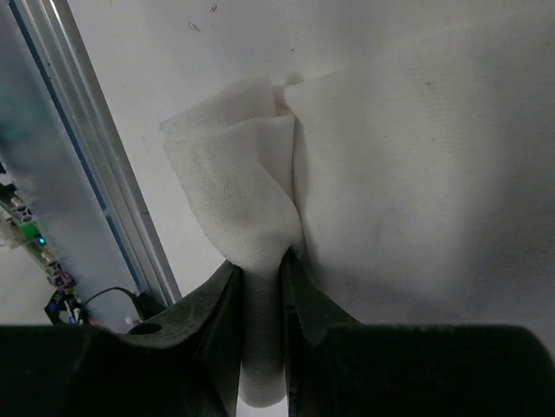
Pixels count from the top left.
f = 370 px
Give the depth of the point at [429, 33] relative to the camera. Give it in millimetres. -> 83
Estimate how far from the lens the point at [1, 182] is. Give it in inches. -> 26.7
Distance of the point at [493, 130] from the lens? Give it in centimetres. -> 8.2
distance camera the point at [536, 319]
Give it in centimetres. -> 9.4
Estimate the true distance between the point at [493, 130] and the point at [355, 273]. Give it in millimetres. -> 69
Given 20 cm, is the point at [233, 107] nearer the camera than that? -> Yep
